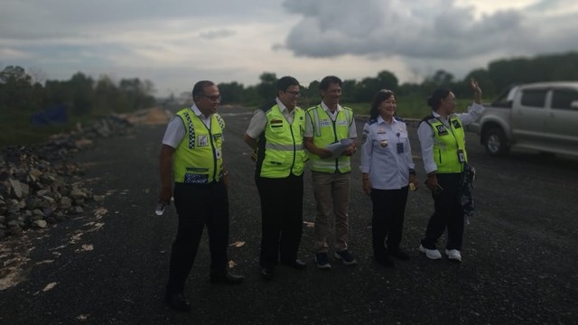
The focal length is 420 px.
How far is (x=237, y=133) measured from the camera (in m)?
8.07

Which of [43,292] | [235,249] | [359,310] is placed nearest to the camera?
[359,310]

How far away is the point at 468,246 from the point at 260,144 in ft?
9.05

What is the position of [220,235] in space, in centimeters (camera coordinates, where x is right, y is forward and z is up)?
(-65, 396, -69)

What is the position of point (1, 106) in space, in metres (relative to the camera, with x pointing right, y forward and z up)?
(-13.71, 19.95, 2.65)

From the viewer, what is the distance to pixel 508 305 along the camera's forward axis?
3.54 metres

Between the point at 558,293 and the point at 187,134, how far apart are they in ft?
11.7

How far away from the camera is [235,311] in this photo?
11.8 ft

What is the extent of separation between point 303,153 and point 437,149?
138 centimetres

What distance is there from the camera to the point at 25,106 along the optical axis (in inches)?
910

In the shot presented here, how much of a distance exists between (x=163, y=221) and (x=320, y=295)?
3.53 metres

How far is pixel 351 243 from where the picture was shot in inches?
201

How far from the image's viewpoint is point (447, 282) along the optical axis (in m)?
3.99

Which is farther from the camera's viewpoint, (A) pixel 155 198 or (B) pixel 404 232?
(A) pixel 155 198

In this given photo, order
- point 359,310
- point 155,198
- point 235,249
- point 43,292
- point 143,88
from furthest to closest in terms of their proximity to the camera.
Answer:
point 143,88 > point 155,198 > point 235,249 > point 43,292 > point 359,310

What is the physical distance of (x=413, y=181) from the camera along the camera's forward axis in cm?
436

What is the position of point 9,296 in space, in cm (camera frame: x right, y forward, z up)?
(-277, 415, -133)

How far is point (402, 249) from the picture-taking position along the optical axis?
4840 millimetres

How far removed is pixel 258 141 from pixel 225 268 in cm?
129

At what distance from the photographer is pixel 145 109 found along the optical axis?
69188mm

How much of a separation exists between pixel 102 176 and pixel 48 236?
222 inches

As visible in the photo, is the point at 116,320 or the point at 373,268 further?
the point at 373,268
